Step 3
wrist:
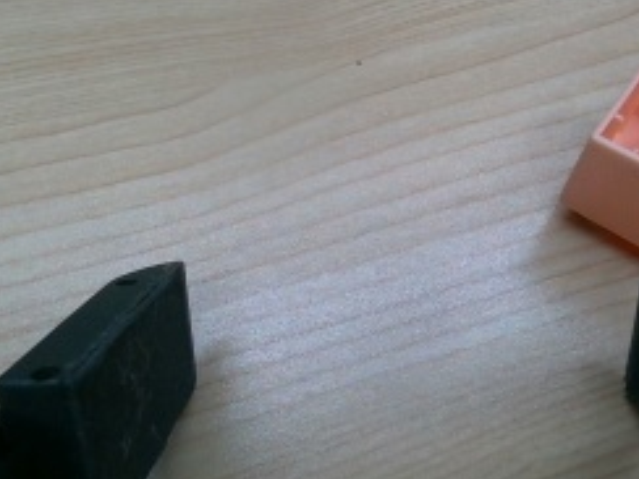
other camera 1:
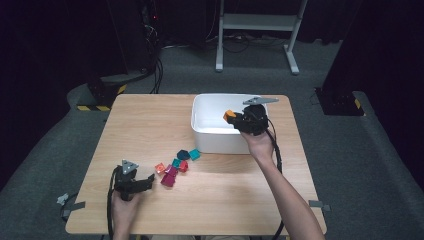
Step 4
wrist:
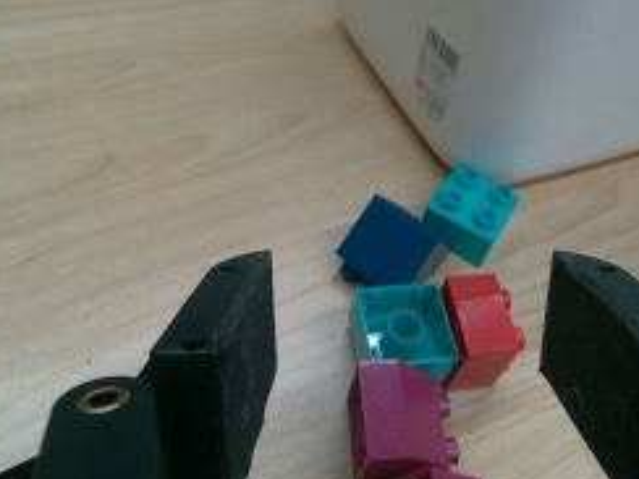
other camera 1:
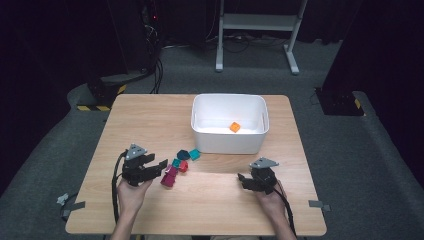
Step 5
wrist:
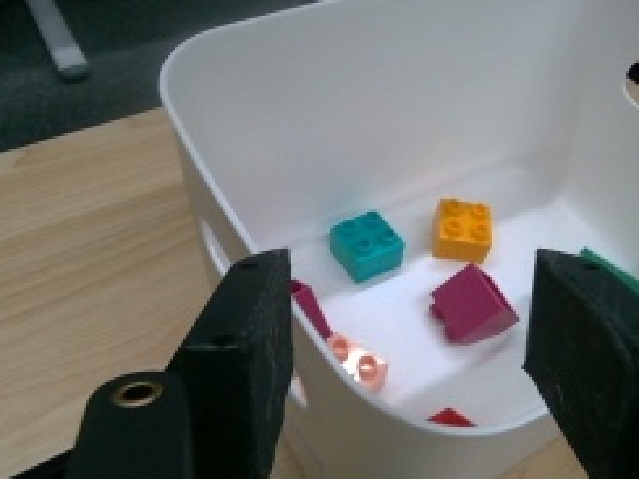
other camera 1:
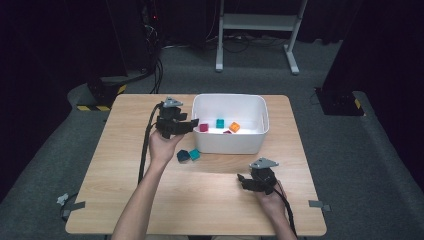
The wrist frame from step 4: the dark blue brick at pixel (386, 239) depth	8.6 inches
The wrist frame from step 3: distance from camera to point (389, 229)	4.6 inches
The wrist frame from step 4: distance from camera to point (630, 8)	7.5 inches
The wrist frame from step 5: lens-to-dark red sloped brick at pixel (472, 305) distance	11.5 inches
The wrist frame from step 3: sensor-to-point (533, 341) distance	4.1 inches
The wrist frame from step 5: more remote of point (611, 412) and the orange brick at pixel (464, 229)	the orange brick at pixel (464, 229)
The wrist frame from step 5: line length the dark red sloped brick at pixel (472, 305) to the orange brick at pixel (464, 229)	2.2 inches
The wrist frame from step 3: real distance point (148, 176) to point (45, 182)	0.9 inches
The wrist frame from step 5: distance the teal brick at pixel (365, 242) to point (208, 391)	9.7 inches
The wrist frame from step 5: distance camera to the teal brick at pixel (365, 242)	12.5 inches
